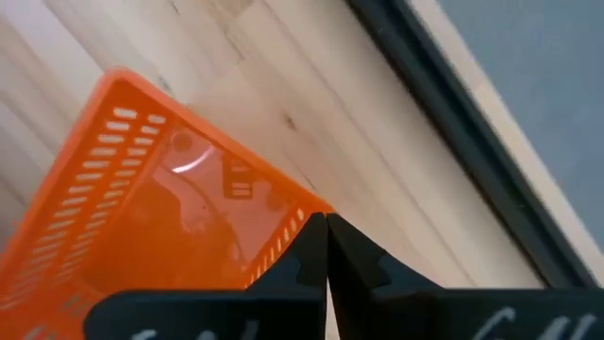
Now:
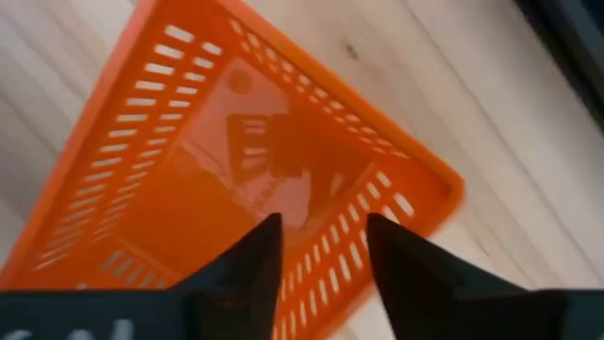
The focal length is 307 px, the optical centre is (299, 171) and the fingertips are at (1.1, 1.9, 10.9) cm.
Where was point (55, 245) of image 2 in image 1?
[16, 289]
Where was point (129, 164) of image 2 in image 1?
[89, 214]
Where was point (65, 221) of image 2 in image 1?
[27, 266]
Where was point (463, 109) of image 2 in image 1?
[378, 169]
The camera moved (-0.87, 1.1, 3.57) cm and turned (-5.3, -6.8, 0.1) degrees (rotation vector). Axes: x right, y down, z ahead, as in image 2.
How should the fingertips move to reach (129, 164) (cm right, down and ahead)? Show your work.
Match in image 1: (89, 214)
Lens distortion: small, but the shift is too small to rely on once the turn is undone
Depth ≈ 13.8 cm
Right of the camera = (x − centre x) × depth ÷ focal length = (129 − 299) × 13.8 ÷ 307 = -7.6 cm
Down from the camera = (y − centre y) × depth ÷ focal length = (164 − 171) × 13.8 ÷ 307 = -0.3 cm
From the fingertips = (right, down, depth) − fingertips = (-7.6, -0.3, 13.8) − (1.1, 1.9, 10.9) = (-8.7, -2.2, 2.9) cm
If I closed now, would that point be between the fingertips? no
